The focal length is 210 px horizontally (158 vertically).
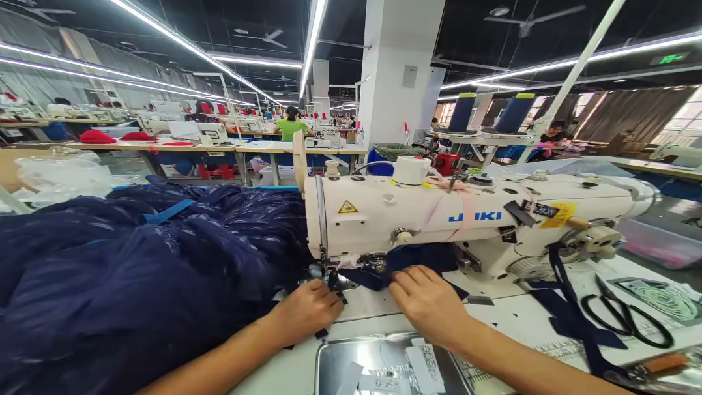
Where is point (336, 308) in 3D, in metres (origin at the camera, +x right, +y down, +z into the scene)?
(-0.020, 0.194, 0.259)

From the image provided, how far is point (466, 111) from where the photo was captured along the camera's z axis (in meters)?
0.505

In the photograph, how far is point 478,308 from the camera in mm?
305

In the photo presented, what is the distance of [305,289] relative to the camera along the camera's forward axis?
0.847ft

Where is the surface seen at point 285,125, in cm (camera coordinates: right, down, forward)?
(-83.8, -120.5, 275.8)

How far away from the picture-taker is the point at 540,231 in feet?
0.888

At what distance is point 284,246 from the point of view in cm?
34.5

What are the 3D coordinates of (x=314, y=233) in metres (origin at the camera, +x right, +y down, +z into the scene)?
(-0.037, 0.049, 0.211)

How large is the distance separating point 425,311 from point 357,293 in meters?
0.148

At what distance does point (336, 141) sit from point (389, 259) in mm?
1777

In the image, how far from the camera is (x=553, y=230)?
27.5 cm

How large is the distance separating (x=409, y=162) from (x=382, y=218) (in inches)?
3.78

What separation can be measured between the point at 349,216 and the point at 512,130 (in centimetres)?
59.7

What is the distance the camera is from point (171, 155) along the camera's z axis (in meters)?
1.959

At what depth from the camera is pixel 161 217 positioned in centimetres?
31.8

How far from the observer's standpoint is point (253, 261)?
9.81 inches
